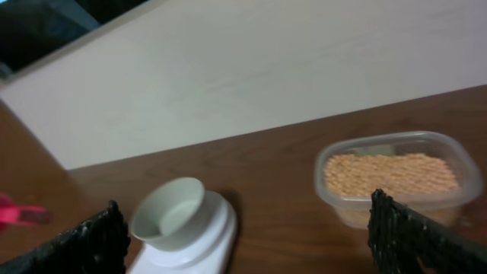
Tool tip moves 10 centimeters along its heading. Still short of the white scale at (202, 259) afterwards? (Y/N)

Y.

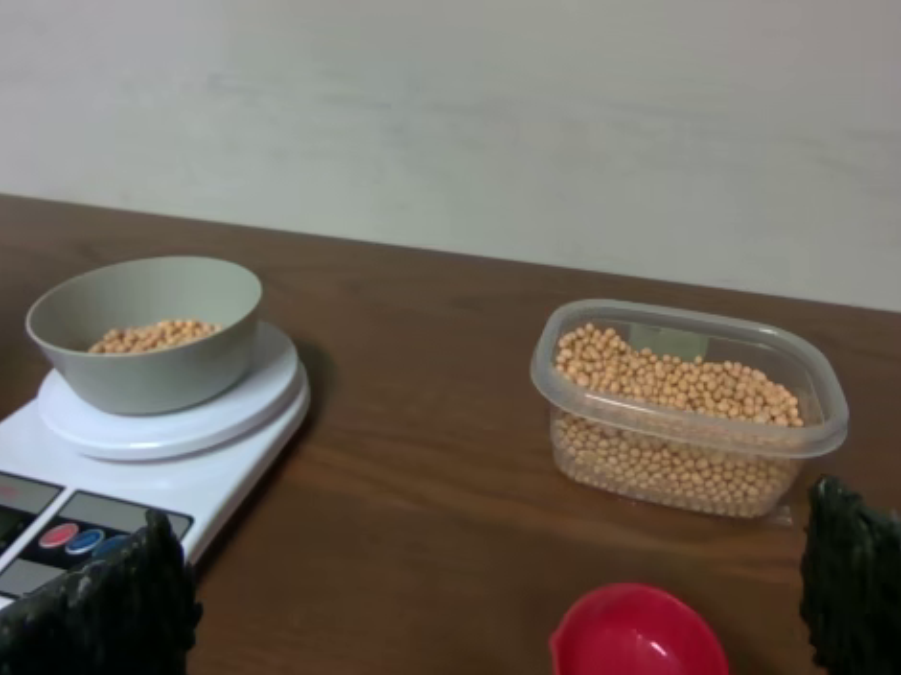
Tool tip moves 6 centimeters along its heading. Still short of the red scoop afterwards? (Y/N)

Y.

